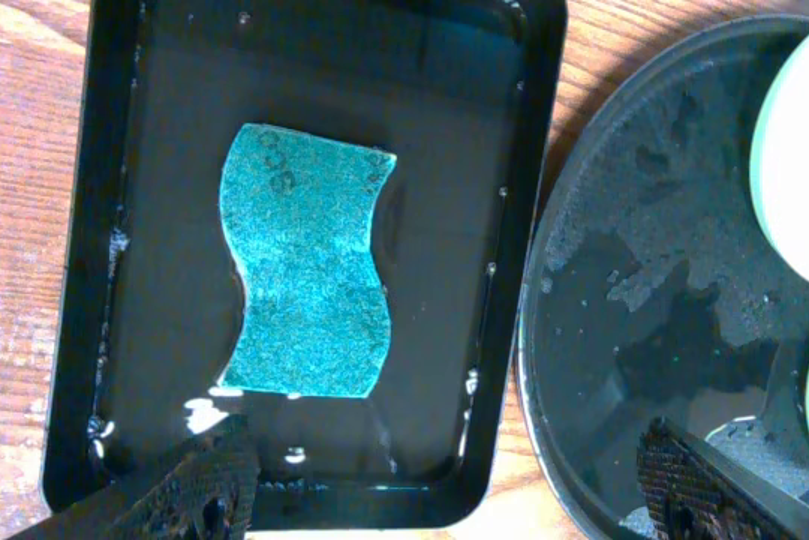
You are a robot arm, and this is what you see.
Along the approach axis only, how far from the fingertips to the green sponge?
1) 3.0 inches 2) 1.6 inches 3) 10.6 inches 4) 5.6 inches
4) 5.6 inches
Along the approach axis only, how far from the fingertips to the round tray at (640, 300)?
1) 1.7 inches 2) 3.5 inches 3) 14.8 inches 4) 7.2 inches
4) 7.2 inches
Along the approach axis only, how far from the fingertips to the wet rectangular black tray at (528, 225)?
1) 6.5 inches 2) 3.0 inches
1) 6.5 inches
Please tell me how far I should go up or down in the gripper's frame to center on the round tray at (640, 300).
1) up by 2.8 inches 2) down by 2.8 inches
2) down by 2.8 inches
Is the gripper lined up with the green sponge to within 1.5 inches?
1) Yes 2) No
2) No
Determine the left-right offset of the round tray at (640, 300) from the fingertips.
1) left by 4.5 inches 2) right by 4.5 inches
2) right by 4.5 inches
